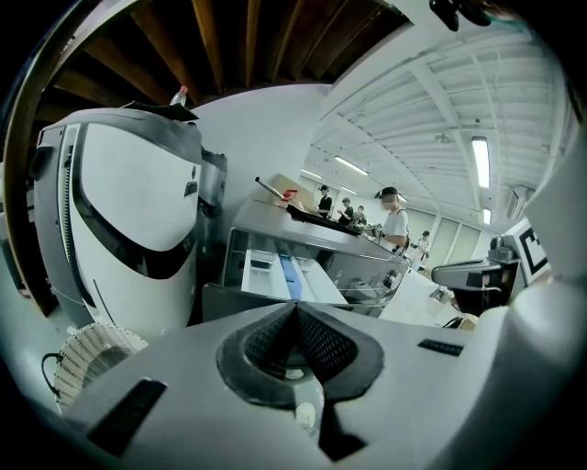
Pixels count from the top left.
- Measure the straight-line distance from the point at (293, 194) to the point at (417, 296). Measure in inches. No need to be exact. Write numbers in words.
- one hundred fourteen inches
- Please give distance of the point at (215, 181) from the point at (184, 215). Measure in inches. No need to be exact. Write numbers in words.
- twenty-five inches
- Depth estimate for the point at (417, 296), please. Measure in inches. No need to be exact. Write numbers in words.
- seventy-eight inches
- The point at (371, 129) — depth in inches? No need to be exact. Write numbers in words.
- seventy-eight inches
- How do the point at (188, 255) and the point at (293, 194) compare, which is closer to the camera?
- the point at (188, 255)
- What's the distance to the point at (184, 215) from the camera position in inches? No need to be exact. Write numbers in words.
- seventeen inches
